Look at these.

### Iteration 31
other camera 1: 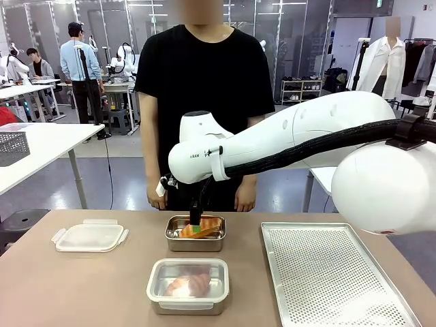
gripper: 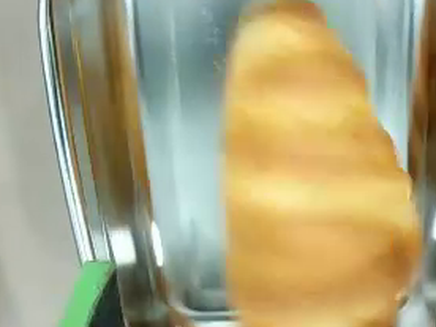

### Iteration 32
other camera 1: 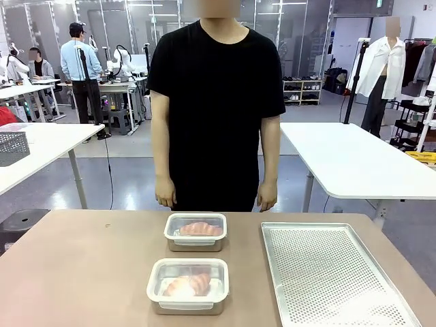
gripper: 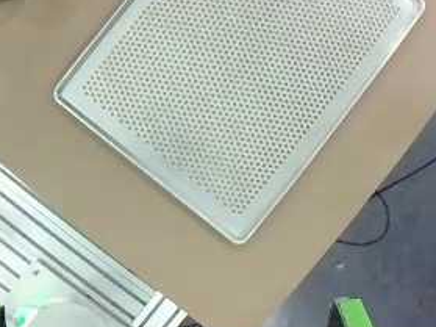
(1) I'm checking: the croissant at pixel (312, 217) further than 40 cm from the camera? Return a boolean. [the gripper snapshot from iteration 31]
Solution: False
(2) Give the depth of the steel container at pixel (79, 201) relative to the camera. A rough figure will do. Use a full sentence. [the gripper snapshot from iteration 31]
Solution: The distance between the lens and the steel container at pixel (79, 201) is 16 cm.
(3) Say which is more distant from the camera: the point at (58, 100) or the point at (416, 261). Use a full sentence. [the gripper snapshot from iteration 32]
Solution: Between the point at (416, 261) and the point at (58, 100), the one that lies farther from the camera is the point at (416, 261).
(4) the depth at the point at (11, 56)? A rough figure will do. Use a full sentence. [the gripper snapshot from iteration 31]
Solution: In camera coordinates, the point at (11, 56) has a depth of 20 cm.
